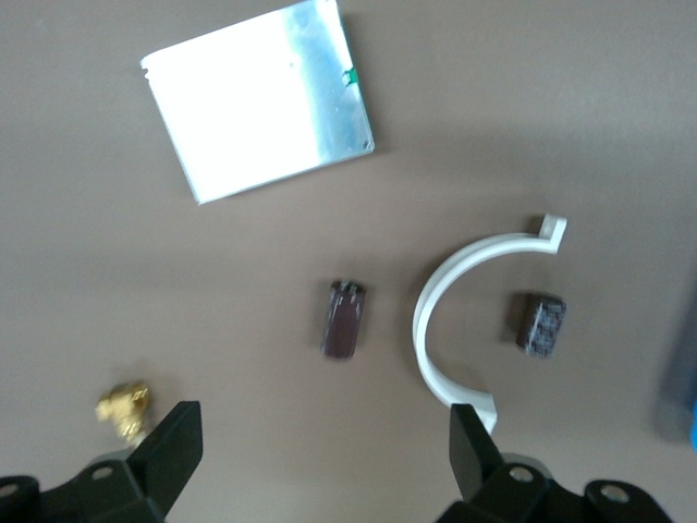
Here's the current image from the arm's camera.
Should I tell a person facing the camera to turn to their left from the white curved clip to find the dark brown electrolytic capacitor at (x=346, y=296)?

no

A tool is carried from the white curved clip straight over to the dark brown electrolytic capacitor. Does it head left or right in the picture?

left

